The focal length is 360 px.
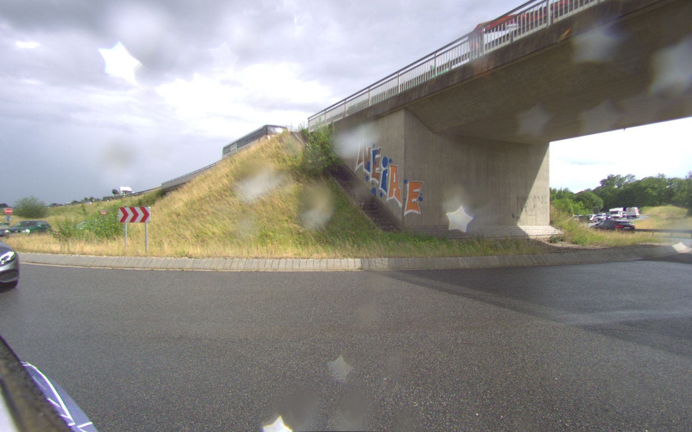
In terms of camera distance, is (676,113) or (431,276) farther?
(676,113)

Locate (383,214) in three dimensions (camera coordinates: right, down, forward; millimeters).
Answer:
(1919, -2, 16229)

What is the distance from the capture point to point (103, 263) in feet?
32.9

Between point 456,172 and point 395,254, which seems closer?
point 395,254

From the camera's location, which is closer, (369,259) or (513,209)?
(369,259)

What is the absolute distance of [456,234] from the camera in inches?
607

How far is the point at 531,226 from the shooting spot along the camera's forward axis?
2033 cm

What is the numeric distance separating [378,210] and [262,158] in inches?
279

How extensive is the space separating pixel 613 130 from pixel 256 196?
17.0 m

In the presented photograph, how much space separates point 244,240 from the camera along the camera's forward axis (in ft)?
43.8

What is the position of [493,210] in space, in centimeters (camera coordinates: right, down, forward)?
(795, -20, 1867)

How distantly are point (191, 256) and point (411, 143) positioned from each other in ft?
33.2

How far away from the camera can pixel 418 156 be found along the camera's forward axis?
52.8 ft

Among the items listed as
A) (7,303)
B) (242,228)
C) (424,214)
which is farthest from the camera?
(424,214)

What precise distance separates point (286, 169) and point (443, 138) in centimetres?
772

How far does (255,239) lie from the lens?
1345 cm

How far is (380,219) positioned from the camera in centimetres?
1577

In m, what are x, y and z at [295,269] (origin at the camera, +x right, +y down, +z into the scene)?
(-1.12, 1.33, 9.01)

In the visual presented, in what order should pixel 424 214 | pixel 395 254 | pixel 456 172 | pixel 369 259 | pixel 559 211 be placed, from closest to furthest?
pixel 369 259
pixel 395 254
pixel 424 214
pixel 456 172
pixel 559 211

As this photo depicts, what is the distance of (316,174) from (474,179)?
25.8 ft

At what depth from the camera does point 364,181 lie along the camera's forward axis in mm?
18072

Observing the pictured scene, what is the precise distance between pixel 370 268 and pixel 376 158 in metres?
9.16

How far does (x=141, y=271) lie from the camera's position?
946 cm
